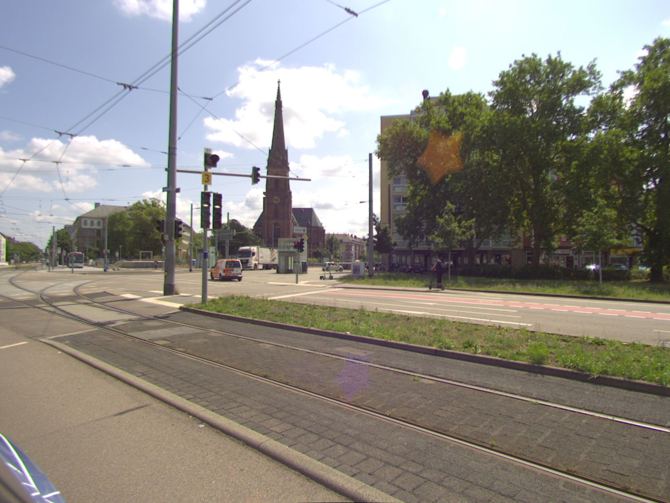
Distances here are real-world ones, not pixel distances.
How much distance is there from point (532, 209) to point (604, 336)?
34008mm

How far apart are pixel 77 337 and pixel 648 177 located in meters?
34.2

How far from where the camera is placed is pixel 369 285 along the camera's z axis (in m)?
30.7

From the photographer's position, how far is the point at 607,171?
28.9 metres

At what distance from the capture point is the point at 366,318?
33.8ft

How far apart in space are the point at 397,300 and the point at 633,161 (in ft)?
77.9

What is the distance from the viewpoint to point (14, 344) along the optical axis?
7.96 m

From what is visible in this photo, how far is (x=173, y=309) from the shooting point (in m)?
13.6

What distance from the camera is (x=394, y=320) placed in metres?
9.82

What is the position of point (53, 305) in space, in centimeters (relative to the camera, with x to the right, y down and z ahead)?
(-1043, 195, 1588)

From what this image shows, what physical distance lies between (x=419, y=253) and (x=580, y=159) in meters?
30.4

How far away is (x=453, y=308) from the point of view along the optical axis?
14540 mm

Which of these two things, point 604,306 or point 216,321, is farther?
point 604,306

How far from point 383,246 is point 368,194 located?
6.58 meters

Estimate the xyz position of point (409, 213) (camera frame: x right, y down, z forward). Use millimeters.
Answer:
(9694, -4708, 53723)

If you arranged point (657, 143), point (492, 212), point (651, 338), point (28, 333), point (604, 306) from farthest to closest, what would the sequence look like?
point (492, 212) → point (657, 143) → point (604, 306) → point (28, 333) → point (651, 338)

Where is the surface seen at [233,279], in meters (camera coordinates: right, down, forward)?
(-8.14, 2.17, 33.97)

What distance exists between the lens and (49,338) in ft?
27.6

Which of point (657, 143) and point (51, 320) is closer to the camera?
point (51, 320)

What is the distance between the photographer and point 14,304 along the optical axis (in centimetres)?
1678

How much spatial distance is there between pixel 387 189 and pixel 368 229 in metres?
29.2

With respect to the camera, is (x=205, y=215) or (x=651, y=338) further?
(x=205, y=215)

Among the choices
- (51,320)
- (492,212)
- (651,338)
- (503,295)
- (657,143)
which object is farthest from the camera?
(492,212)
